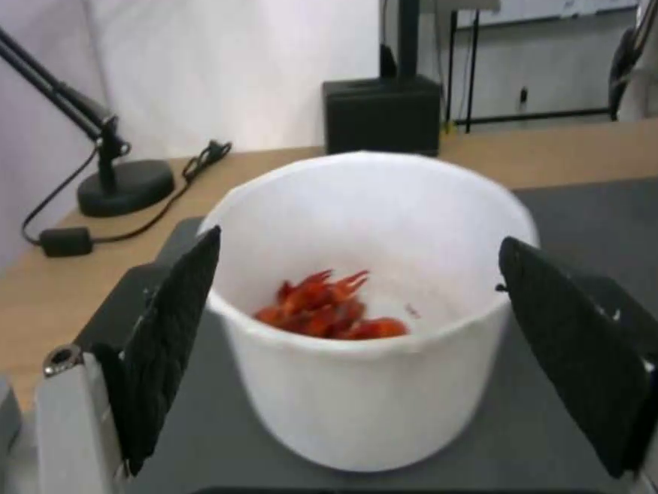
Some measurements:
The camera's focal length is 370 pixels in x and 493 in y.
**In this photo, does the white round bowl at (368, 309) lie less than 600 millimetres from the point the shot was taken from?
(A) No
(B) Yes**
(B)

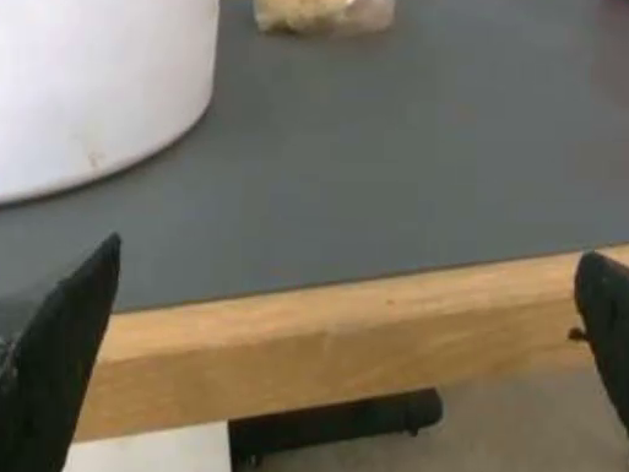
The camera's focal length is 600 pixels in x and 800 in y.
**In this photo, does the point at (227, 188) lie less than 350 millimetres from the point the shot was taken from?
(A) Yes
(B) No**
(A)

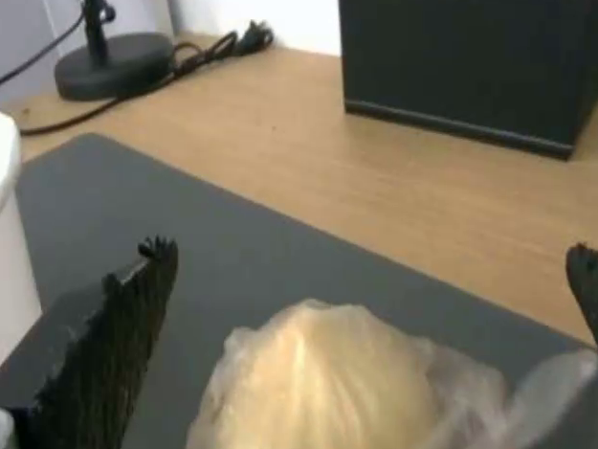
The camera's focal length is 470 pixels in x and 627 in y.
**In this photo, does the balled plastic wrap at (332, 438) lie less than 80 millimetres from the point the shot was taken from?
(A) Yes
(B) No**
(B)

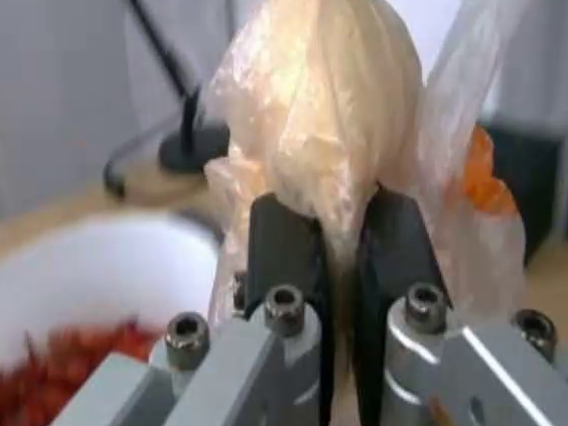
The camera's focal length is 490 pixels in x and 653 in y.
**In this photo, does the balled cloudy plastic wrap at (330, 97) lie less than 50 millimetres from the point the shot was taken from?
(A) No
(B) Yes**
(A)

